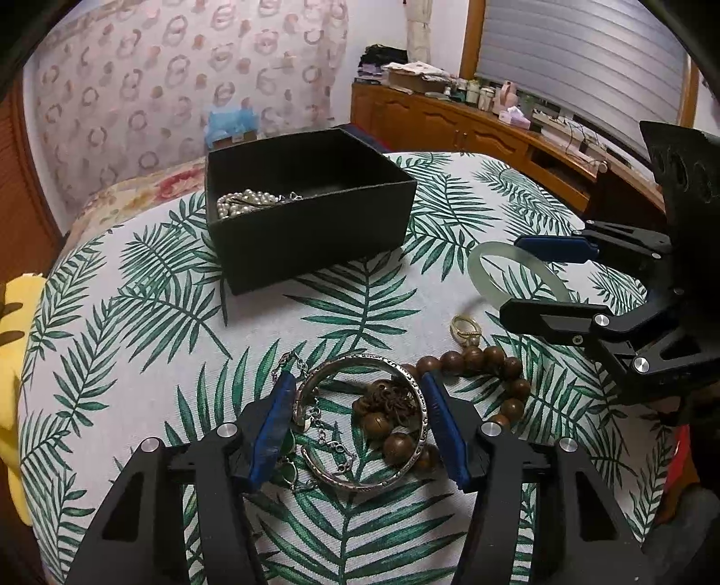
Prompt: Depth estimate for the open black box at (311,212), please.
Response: About 14 centimetres from the camera.

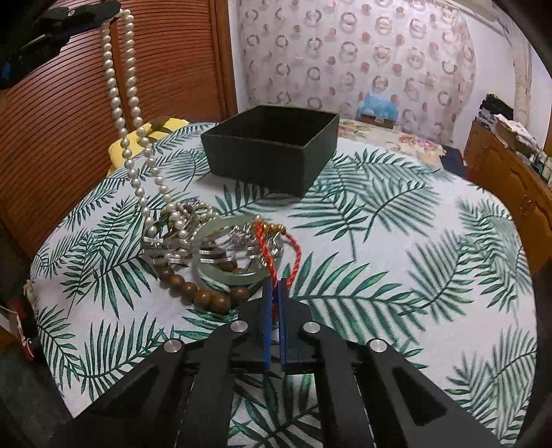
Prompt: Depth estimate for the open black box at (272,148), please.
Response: About 18 centimetres from the camera.

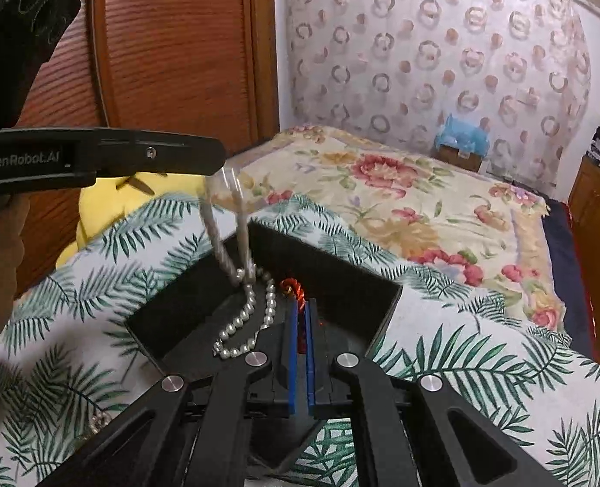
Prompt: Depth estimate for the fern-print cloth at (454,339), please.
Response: About 18 centimetres from the camera.

